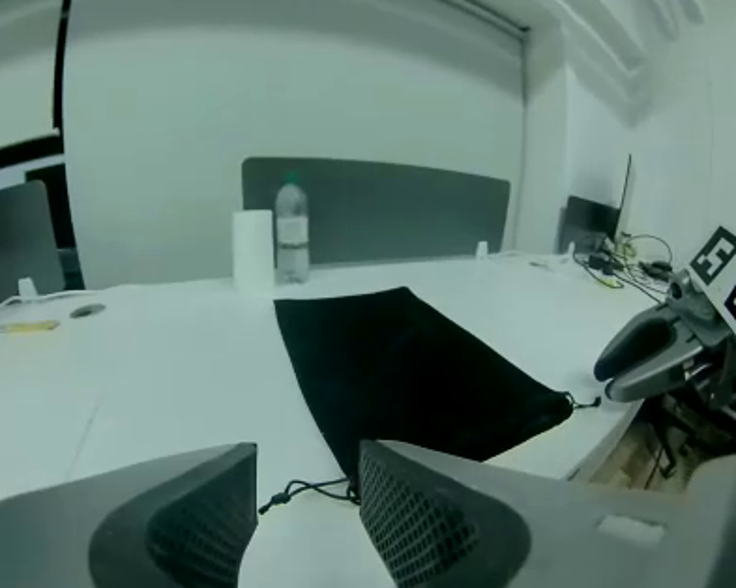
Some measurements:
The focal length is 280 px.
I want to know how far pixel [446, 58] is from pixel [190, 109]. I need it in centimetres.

Approximately 91.6 centimetres

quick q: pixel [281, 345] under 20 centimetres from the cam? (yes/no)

No

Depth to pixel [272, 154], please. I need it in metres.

Approximately 0.748 metres

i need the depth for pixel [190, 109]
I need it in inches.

Approximately 23.6 inches

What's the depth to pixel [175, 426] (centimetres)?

Approximately 19.3 centimetres

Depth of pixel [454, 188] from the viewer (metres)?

Approximately 0.759 metres

